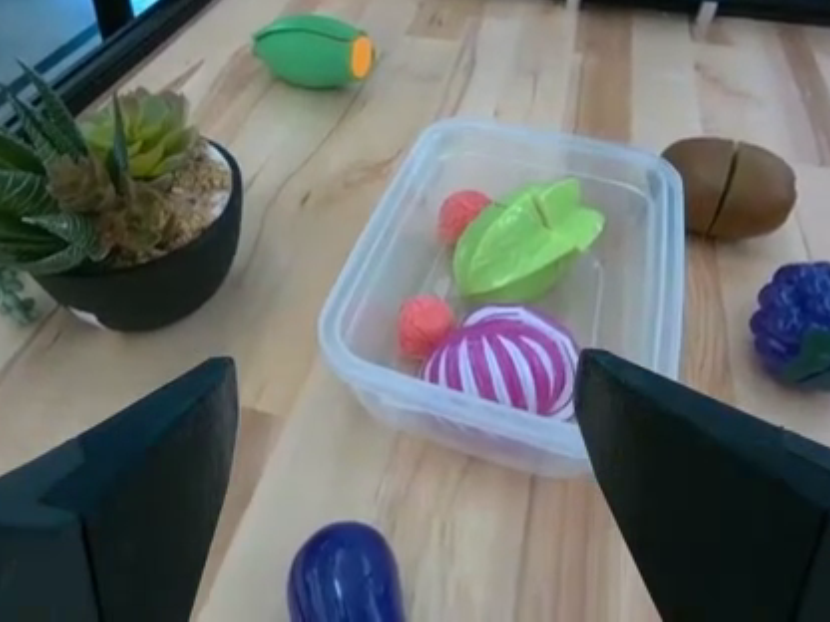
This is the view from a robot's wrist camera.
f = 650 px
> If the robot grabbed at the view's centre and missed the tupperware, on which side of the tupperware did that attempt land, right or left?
left
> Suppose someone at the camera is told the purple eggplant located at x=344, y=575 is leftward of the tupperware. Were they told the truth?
yes
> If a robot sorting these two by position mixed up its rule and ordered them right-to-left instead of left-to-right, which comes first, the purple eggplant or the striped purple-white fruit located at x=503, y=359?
the striped purple-white fruit
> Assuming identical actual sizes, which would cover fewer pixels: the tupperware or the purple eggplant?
the tupperware
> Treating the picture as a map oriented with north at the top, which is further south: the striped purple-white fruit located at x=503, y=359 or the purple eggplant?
the purple eggplant
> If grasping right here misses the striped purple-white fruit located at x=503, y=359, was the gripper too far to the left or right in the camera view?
left
